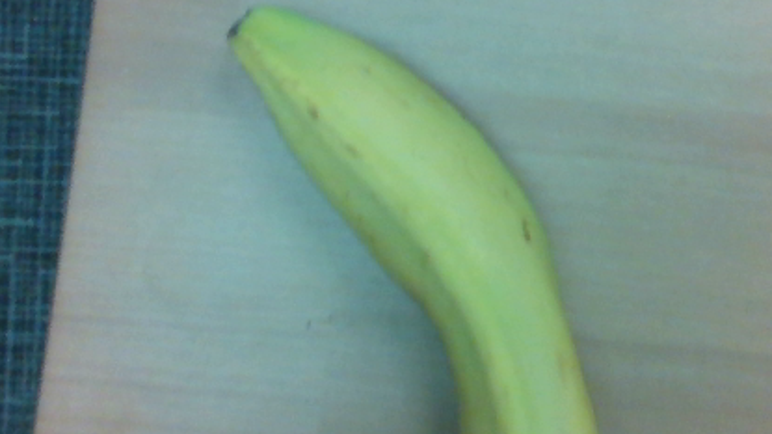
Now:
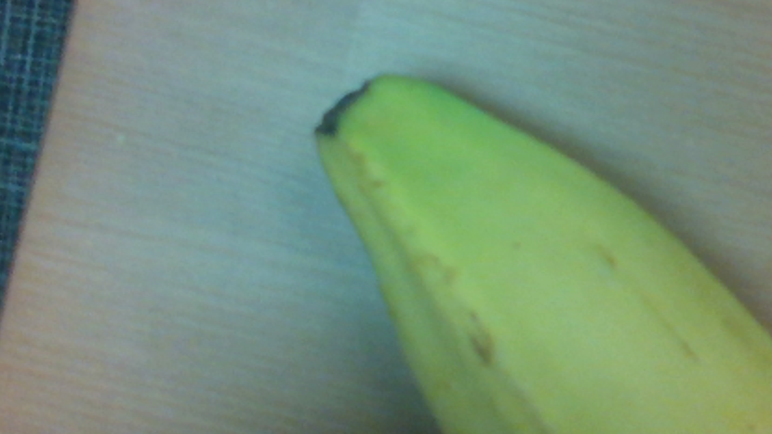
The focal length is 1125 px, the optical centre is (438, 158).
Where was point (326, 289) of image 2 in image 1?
[244, 133]
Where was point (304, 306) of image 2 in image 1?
[234, 143]
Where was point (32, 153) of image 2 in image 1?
out of view
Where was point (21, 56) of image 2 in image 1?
out of view
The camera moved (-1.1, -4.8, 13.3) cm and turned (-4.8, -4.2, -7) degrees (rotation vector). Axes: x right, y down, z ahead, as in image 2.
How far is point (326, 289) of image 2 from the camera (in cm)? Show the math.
In image 1: (244, 133)
Lens distortion: small
With the camera's turn undone = (244, 133) rotated by (4.8, 4.2, 7) degrees = (337, 21)
Shift in y = 21 - 289 = -268 px
Pixels from centre = 21 - 158 = -137 px
Depth = (focal length × move down - pixels from centre × move ahead) / shift = (1125 × (-4.8) - (-137) × 13.3) / (-268) = (-5400 - (-1822.1)) / (-268) = -3577.9 / (-268) = 13.4 cm
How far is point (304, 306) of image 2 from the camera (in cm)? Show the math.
In image 1: (234, 143)
Lens distortion: small
With the camera's turn undone = (234, 143) rotated by (4.8, 4.2, 7) degrees = (326, 30)
Shift in y = 30 - 306 = -276 px
Pixels from centre = 30 - 158 = -128 px
Depth = (focal length × move down - pixels from centre × move ahead) / shift = (1125 × (-4.8) - (-128) × 13.3) / (-276) = (-5400 - (-1702.4)) / (-276) = -3697.6 / (-276) = 13.4 cm
